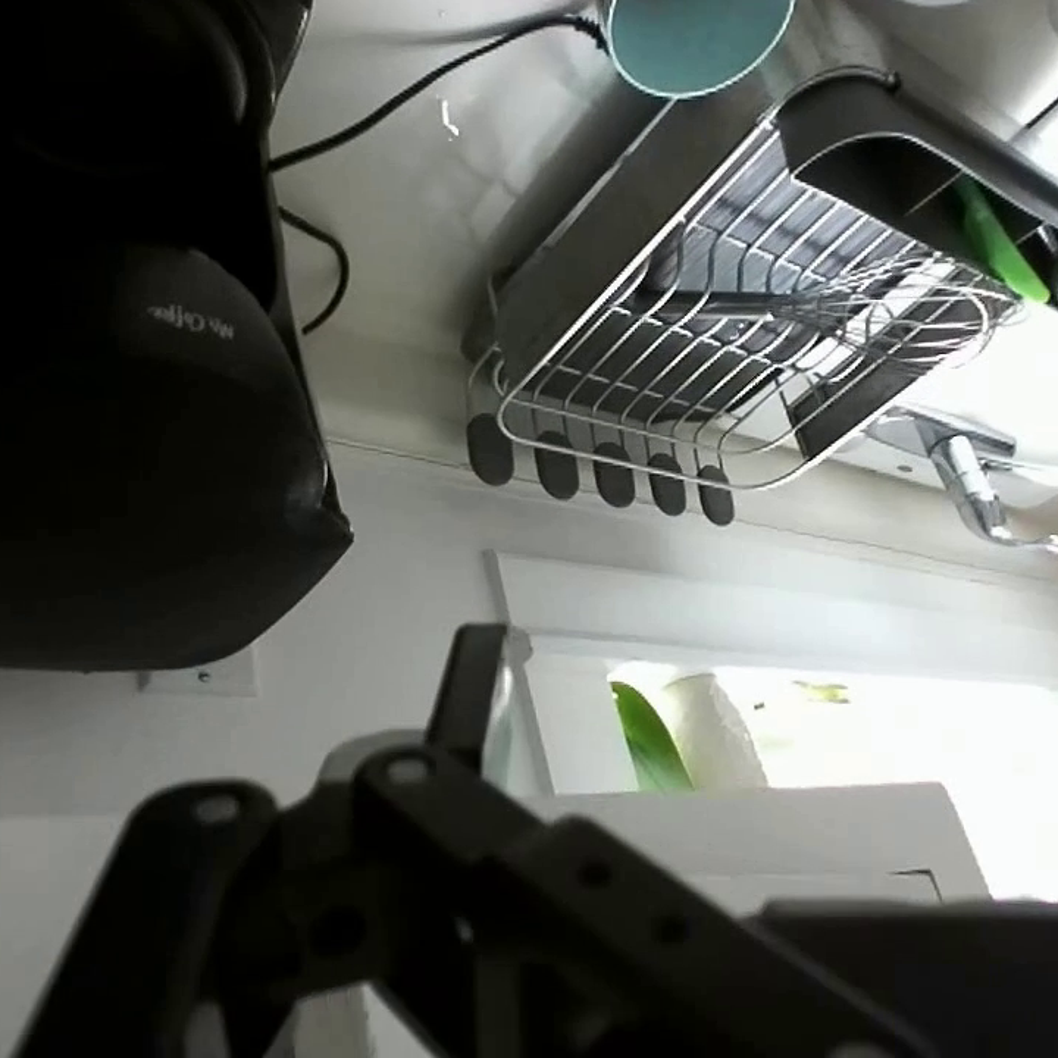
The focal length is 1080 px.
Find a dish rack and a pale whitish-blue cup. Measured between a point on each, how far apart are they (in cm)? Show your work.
Dish rack: pixel (788, 303), depth ≈ 75.6 cm
Pale whitish-blue cup: pixel (689, 46), depth ≈ 51.4 cm
Gap in the image plane ≈ 11.4 cm
Depth gap = 75.6 - 51.4 = 24.2 cm
Straight-line distance = √(gap in the image plane² + depth gap²) = √(11.4² + 24.2²) = 26.8 cm
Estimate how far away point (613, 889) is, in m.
0.090
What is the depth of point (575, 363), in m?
0.825
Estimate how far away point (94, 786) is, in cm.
57.2
